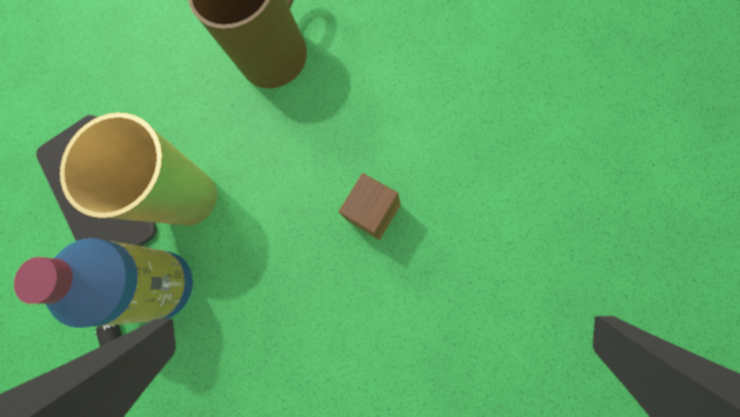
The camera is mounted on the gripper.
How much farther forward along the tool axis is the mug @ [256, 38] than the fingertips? About 27.7 centimetres, forward only.
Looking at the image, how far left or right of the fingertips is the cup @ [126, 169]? Around 21.8 centimetres to the left.
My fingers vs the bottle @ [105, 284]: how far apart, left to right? 19.2 centimetres to the left or so.
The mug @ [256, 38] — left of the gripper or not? Yes.
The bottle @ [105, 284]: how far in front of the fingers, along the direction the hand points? Still 18.8 centimetres.
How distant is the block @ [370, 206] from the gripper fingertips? 24.7 centimetres in a straight line.
